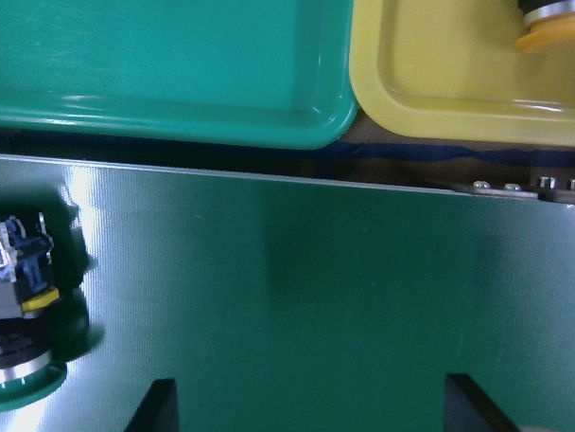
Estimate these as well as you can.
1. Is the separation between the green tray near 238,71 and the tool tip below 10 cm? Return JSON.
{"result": false}
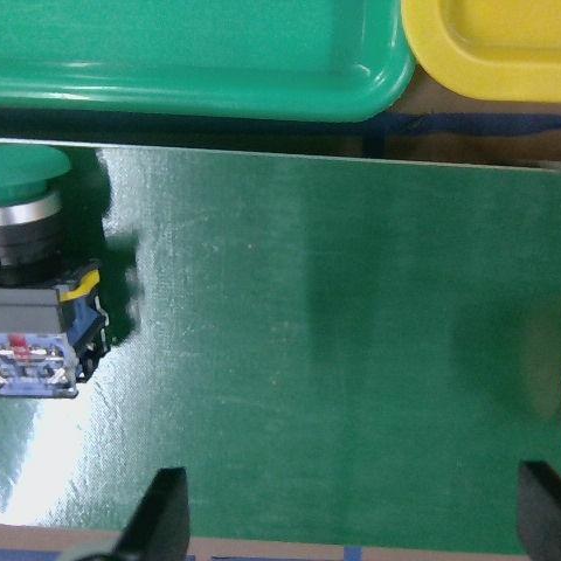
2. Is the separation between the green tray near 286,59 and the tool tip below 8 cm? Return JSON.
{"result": false}
